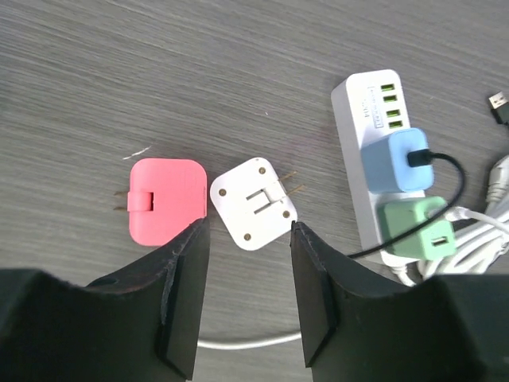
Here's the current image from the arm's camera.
Distance between end-effector fingertips and the green plug seen at (433, 243) (millimeters)? No need to be exact.
Answer: 135
